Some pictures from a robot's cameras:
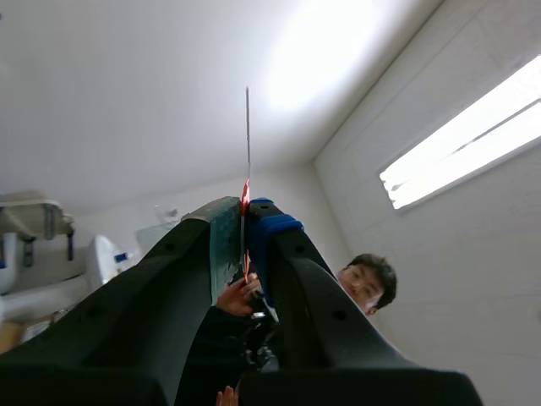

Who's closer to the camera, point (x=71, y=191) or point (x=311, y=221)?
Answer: Point (x=71, y=191).
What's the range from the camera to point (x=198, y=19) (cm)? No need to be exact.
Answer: 117 centimeters.
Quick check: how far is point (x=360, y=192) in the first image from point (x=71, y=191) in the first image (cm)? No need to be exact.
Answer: 190 centimeters.
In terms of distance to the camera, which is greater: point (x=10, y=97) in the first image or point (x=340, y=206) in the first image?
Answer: Point (x=340, y=206) in the first image.
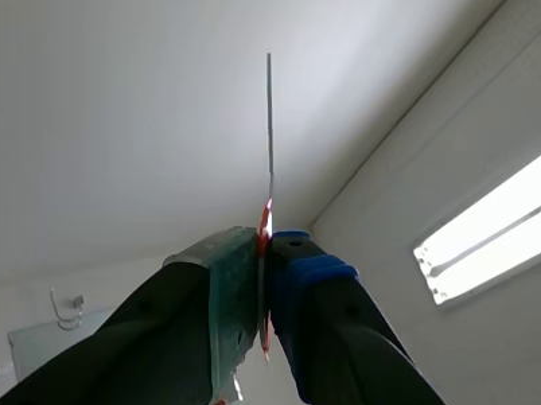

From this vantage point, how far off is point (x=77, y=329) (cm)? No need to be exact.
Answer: 245 centimeters.
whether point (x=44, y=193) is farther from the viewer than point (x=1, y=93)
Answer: Yes.
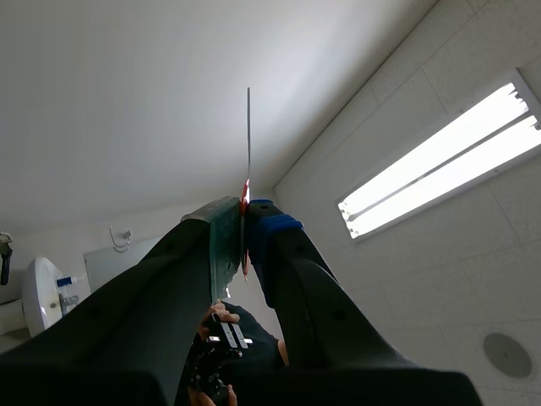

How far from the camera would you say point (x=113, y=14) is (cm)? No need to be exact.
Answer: 102 centimeters.
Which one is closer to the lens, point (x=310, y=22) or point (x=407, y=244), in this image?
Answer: Point (x=310, y=22).
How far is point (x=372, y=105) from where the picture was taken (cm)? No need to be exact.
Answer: 181 centimeters.
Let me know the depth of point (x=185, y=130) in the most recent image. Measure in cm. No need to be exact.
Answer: 171 centimeters.
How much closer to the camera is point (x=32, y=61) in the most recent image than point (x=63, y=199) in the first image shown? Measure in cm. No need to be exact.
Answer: 96 centimeters.
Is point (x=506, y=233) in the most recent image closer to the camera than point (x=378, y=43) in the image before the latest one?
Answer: Yes.
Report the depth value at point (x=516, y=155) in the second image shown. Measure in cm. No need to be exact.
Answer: 165 centimeters.
